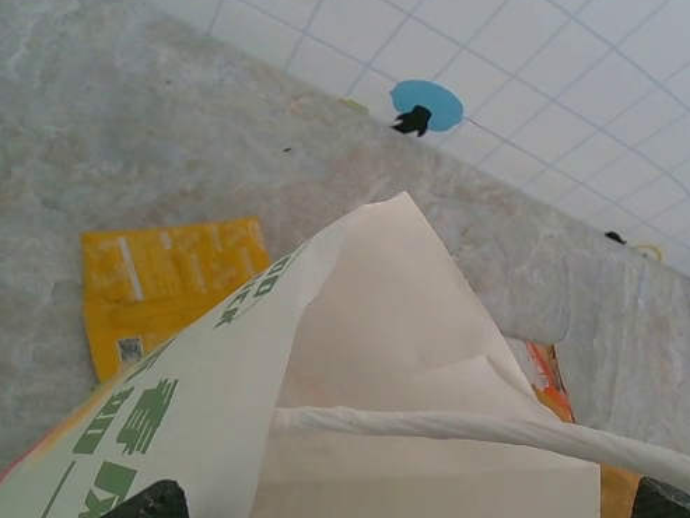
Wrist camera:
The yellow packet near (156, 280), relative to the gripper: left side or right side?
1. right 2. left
2
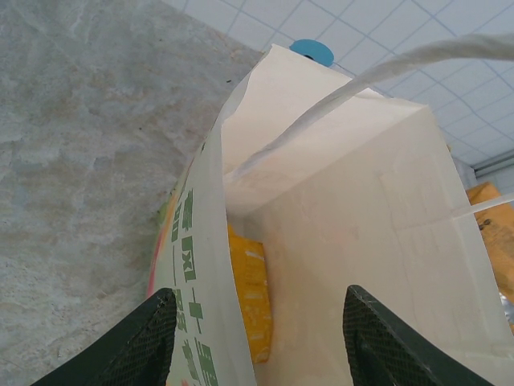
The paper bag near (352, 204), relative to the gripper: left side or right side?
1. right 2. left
1
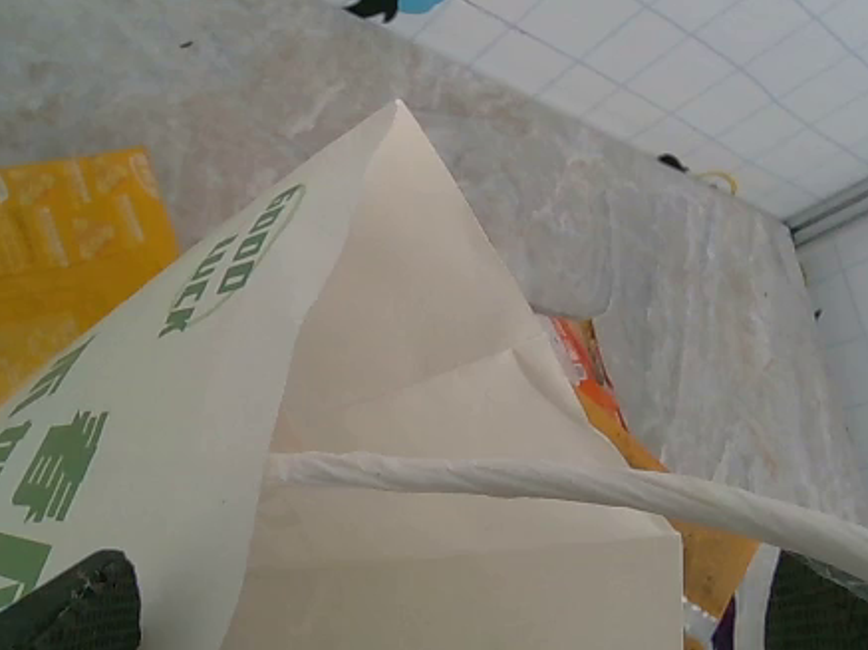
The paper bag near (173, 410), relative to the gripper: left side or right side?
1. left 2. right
1
